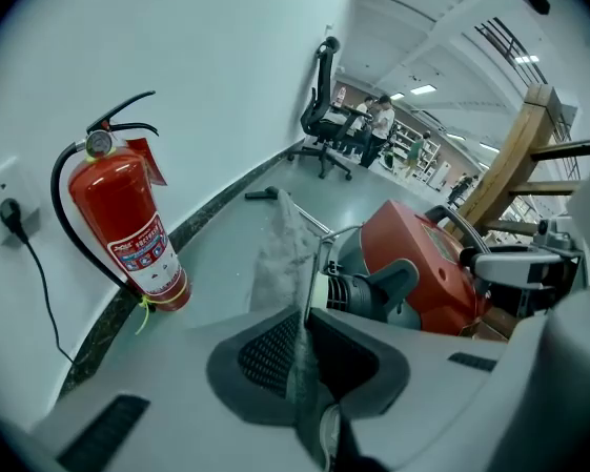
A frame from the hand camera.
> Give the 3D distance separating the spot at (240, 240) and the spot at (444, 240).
About 616 mm, straight-line.
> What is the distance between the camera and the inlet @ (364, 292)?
Around 125 mm.
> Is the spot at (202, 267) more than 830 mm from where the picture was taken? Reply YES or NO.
NO
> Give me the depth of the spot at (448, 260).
Roughly 134 mm.
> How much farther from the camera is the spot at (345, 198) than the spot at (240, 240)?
Roughly 600 mm farther from the camera.
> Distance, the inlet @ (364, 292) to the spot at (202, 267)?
Best guess: 522 mm.
